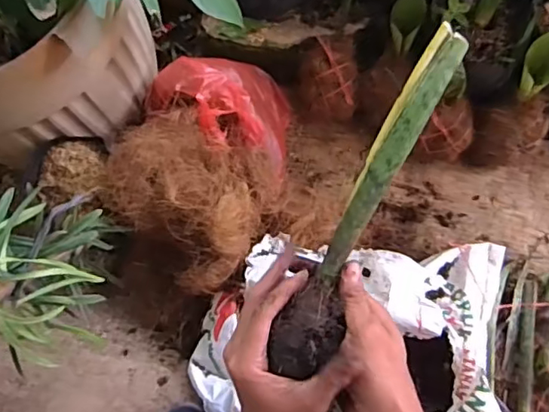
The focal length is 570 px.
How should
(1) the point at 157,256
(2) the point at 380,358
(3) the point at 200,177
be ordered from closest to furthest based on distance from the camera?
(2) the point at 380,358, (3) the point at 200,177, (1) the point at 157,256

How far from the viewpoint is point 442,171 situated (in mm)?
800

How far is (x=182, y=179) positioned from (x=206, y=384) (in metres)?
0.241

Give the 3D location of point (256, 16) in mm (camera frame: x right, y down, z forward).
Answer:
(-25, -263, 786)

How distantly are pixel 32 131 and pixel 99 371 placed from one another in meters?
0.289

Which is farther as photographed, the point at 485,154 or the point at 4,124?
the point at 485,154

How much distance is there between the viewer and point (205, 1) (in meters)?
0.581

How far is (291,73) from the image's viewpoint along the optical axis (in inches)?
31.45

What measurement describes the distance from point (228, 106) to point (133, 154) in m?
0.141

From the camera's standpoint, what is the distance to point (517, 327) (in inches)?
30.01

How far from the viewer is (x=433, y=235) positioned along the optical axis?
78.3 centimetres

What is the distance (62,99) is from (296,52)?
0.325 m

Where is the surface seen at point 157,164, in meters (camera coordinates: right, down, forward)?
(-0.127, -0.044, 0.614)

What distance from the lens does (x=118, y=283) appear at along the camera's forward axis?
2.266ft

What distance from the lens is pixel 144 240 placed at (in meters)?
0.672

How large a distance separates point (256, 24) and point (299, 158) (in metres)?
0.194

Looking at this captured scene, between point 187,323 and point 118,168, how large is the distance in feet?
0.669

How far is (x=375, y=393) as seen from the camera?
1.326ft

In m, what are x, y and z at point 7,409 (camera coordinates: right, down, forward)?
(-0.309, 0.235, 0.656)

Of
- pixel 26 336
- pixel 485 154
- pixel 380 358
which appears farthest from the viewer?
pixel 485 154

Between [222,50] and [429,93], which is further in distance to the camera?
[222,50]

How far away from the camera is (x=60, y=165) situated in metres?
0.662
